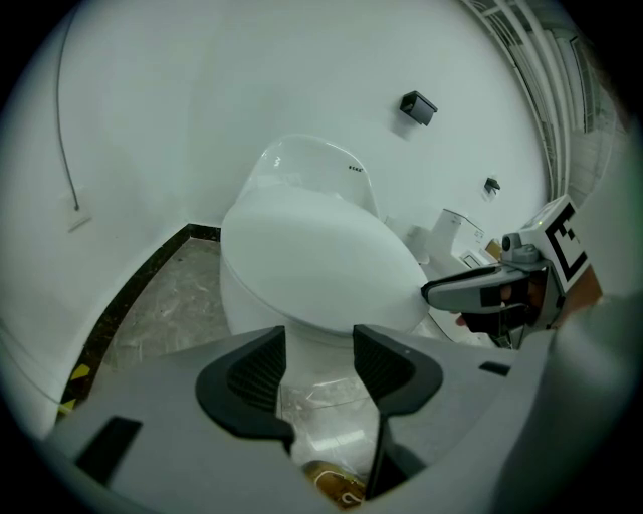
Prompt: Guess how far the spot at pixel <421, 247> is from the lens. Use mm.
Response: 1126 millimeters

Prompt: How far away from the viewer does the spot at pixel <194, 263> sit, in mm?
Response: 610 millimeters

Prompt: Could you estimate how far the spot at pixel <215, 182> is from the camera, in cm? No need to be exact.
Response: 65 centimeters

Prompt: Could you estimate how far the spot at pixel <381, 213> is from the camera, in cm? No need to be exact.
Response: 91 centimeters

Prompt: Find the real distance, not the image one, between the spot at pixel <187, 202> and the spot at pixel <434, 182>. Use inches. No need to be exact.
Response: 61 inches

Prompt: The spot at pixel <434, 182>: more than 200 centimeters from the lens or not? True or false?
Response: false

